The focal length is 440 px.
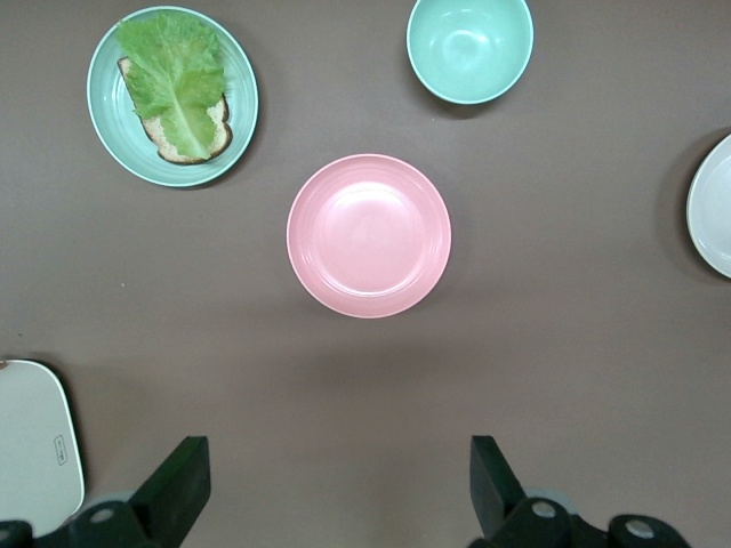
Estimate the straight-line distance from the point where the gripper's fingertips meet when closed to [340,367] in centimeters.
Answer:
42.4

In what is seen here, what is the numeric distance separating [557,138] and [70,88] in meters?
0.593

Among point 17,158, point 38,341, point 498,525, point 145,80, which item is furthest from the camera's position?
point 38,341

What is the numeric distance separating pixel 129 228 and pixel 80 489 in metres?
0.365

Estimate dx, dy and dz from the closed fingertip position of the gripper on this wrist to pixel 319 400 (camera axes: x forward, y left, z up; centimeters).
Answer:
(42.7, 5.6, -10.0)

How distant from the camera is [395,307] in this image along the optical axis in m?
0.548

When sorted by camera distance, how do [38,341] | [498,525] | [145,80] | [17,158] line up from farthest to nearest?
[38,341]
[17,158]
[145,80]
[498,525]

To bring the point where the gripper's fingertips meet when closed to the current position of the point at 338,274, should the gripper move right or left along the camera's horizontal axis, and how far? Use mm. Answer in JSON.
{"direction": "left", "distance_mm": 28}

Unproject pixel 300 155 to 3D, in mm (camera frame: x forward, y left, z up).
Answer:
(541, 83, 151)

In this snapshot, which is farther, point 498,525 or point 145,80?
point 145,80

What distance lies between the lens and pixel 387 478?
0.608 metres

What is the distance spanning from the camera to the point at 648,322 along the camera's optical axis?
0.565m

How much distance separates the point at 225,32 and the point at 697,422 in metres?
0.771

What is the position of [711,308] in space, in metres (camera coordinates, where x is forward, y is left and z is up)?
(0.560, -0.437, -0.038)

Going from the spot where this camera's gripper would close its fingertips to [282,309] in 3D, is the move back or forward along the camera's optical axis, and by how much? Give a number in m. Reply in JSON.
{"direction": "forward", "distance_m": 0.409}

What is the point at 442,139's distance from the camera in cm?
53.4

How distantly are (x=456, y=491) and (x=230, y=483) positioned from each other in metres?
0.315

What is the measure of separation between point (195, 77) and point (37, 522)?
0.557 meters

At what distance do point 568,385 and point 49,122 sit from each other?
73.5 cm

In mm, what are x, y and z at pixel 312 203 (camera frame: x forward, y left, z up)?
(538, 69, 91)

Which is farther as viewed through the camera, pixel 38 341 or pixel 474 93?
pixel 38 341

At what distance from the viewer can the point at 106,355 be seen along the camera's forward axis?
1.929ft

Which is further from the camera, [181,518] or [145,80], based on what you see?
[145,80]

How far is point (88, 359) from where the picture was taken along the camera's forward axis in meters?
0.589

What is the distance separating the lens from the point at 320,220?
54.7cm

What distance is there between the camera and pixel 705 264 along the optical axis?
21.67 inches

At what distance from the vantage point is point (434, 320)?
22.48 inches
